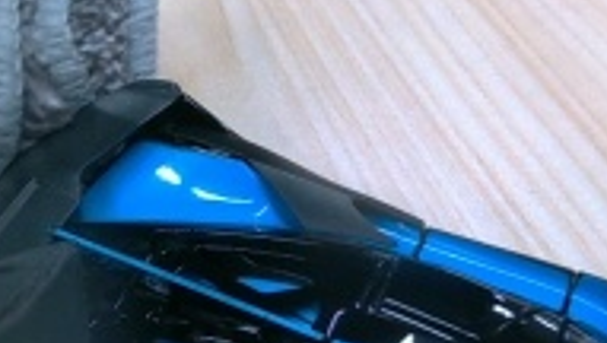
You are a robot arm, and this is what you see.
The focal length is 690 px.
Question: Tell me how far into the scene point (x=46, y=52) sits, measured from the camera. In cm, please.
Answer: Around 11.3 centimeters.

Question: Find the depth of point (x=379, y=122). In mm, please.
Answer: Around 155 millimeters.

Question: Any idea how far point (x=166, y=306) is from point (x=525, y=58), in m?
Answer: Around 0.108 meters.

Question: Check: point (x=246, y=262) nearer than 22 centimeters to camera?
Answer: Yes.

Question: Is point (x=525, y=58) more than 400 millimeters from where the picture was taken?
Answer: No.

